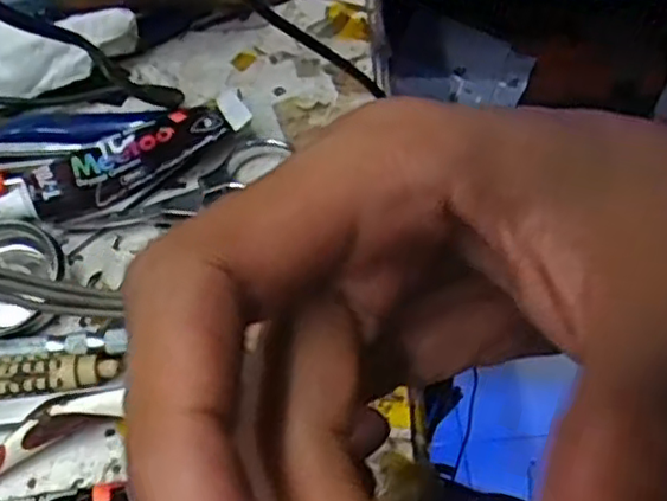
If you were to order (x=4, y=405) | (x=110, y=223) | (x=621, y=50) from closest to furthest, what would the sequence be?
1. (x=4, y=405)
2. (x=110, y=223)
3. (x=621, y=50)

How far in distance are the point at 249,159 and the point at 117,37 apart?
0.084 meters

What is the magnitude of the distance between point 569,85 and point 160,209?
3.665ft

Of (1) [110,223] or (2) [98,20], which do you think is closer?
(1) [110,223]

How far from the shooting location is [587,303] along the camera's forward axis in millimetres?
112

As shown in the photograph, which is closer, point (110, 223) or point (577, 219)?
point (577, 219)

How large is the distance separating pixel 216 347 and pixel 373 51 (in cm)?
27.3

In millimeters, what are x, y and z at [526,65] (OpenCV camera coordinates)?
(312, -299, 1238)

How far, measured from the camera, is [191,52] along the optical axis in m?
0.347

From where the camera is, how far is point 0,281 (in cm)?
20.6

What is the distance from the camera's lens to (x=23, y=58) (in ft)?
1.019

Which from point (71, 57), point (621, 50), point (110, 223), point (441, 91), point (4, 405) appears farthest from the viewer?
point (441, 91)

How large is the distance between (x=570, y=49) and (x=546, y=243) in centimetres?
115.7

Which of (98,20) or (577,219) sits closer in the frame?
(577,219)

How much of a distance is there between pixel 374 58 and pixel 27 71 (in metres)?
0.146

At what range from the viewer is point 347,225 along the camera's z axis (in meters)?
0.106

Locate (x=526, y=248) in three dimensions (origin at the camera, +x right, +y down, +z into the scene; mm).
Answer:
(30, 0, 116)

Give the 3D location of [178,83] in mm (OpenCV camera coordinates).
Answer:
(-68, -73, 337)

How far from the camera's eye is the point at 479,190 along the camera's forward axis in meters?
0.114

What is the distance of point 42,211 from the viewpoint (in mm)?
278

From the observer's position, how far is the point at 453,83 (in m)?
1.249

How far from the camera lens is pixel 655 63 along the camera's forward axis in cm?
119.5

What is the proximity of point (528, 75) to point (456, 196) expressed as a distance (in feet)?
3.980
